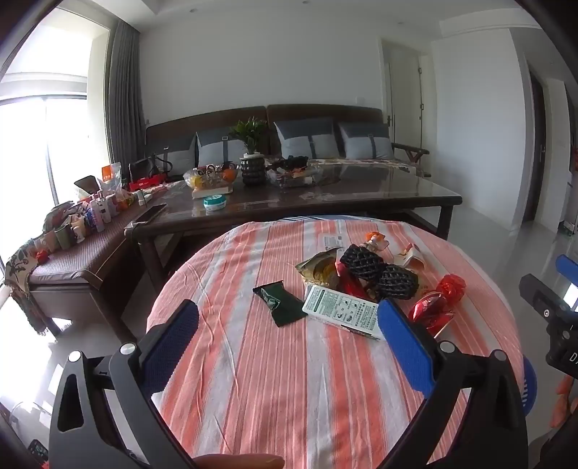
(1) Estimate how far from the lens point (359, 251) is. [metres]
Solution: approximately 0.309 m
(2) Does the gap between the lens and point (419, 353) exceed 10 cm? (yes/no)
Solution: no
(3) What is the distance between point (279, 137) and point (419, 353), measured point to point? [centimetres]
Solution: approximately 213.0 cm
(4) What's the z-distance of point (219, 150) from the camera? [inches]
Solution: approximately 71.3 in
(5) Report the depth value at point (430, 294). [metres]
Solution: approximately 0.250 m
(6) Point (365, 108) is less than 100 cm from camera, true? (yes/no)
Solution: no
